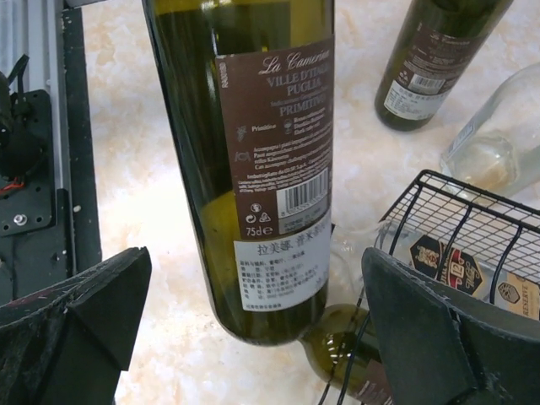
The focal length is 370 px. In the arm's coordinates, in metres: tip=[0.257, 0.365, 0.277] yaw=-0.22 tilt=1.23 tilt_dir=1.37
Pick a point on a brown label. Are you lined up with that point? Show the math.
Brown label: pixel (276, 83)
Going straight down, the gripper lands at: (255, 264)
Error right in the picture ≈ 0.009 m
Error up in the picture ≈ 0.050 m
Picture right, in the arm's axes = (cos(yaw), sin(yaw)) = (cos(-0.22), sin(-0.22)) = (0.976, -0.218)
Picture up, in the arm's axes = (-sin(yaw), cos(yaw)) = (0.218, 0.976)
Move = error right × picture right + error up × picture up = 0.009 × (0.976, -0.218) + 0.050 × (0.218, 0.976) = (0.020, 0.047) m
Goal = tip + move = (0.257, 0.365) + (0.020, 0.047) = (0.277, 0.412) m
Length of the move = √(0.020² + 0.047²) = 0.051 m
Lined up (within 0.02 m)? 0.051 ≥ 0.02, so no
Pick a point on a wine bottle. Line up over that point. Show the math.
Wine bottle: pixel (328, 342)
Going straight down, the gripper lands at: (255, 264)
Error right in the picture ≈ 0.055 m
Error up in the picture ≈ -0.033 m
Picture right, in the arm's axes = (cos(yaw), sin(yaw)) = (cos(-0.22), sin(-0.22)) = (0.976, -0.218)
Picture up, in the arm's axes = (-sin(yaw), cos(yaw)) = (0.218, 0.976)
Move = error right × picture right + error up × picture up = 0.055 × (0.976, -0.218) + (-0.033) × (0.218, 0.976) = (0.046, -0.044) m
Goal = tip + move = (0.257, 0.365) + (0.046, -0.044) = (0.303, 0.321) m
Length of the move = √(0.046² + (-0.044)²) = 0.064 m
Lined up already (within 0.02 m)? 0.064 ≥ 0.02, so no
